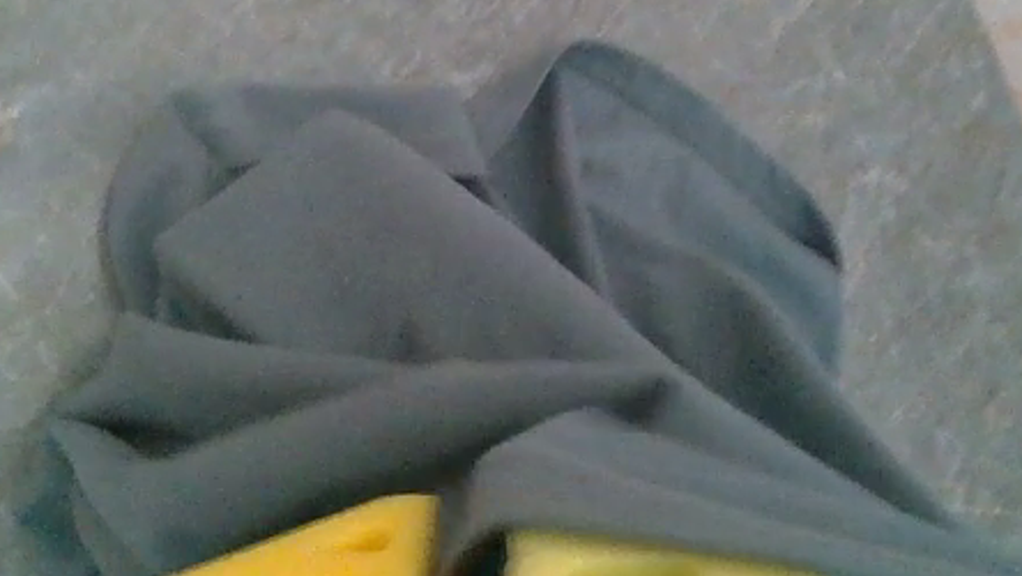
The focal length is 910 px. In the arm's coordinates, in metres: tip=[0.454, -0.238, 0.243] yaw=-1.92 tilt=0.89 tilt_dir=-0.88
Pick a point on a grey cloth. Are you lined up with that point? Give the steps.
Grey cloth: at (588, 222)
Where the gripper would land if lowered straight down: (117, 469)
Error right in the image ~ 0.178 m
Error up in the image ~ 0.093 m
Image right, in the arm's axes = (cos(yaw), sin(yaw)) = (cos(-1.92), sin(-1.92)) = (-0.342, -0.940)
Image up, in the arm's axes = (-sin(yaw), cos(yaw)) = (0.940, -0.342)
Move = error right * image right + error up * image up = 0.178 * (-0.342, -0.940) + 0.093 * (0.940, -0.342) = (0.027, -0.199) m
Goal = tip + move = (0.454, -0.238) + (0.027, -0.199) = (0.481, -0.437) m
Distance to move = sqrt(0.027**2 + (-0.199)**2) = 0.201 m
Lined up (within 0.02 m)? 0.201 >= 0.02, so no
